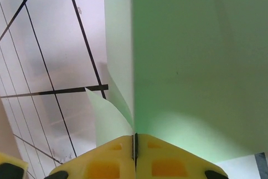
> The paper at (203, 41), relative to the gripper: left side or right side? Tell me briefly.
Right.
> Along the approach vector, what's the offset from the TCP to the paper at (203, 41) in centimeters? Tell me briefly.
About 1.3 centimeters, forward only.
